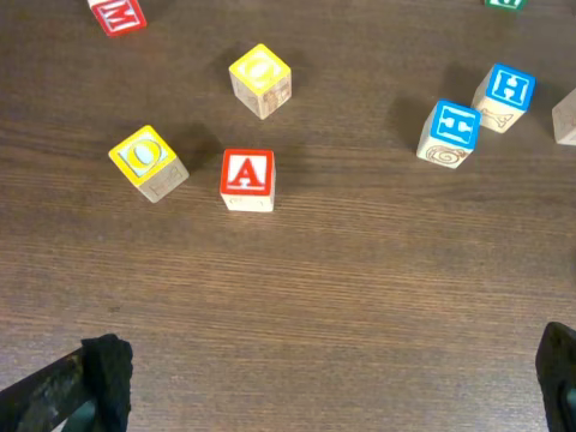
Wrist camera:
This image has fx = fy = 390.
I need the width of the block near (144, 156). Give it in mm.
40 millimeters.

